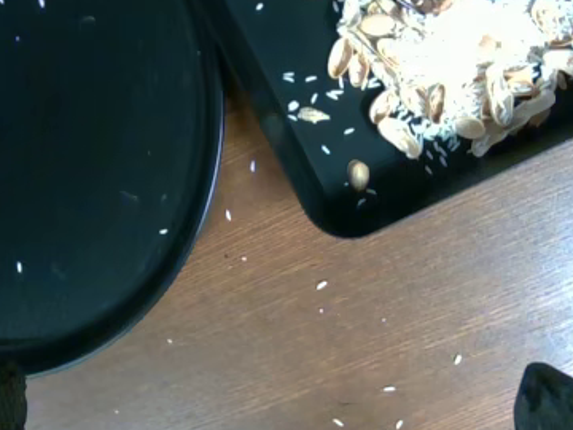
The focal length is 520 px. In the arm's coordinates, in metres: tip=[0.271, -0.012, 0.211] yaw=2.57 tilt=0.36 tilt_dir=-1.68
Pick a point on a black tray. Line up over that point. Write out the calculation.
Black tray: pixel (277, 40)
Spot straight below the gripper: (326, 226)
Error right in the picture ≈ -0.031 m
Error up in the picture ≈ 0.104 m
Picture right, in the arm's axes = (cos(yaw), sin(yaw)) = (cos(2.57), sin(2.57)) = (-0.841, 0.541)
Picture up, in the arm's axes = (-sin(yaw), cos(yaw)) = (-0.541, -0.841)
Move = error right · picture right + error up · picture up = -0.031 · (-0.841, 0.541) + 0.104 · (-0.541, -0.841) = (-0.030, -0.104) m
Target = tip + move = (0.271, -0.012) + (-0.030, -0.104) = (0.241, -0.116) m
Distance to move = √((-0.030)² + (-0.104)²) = 0.108 m
Lined up already (within 0.02 m)? 0.108 ≥ 0.02, so no
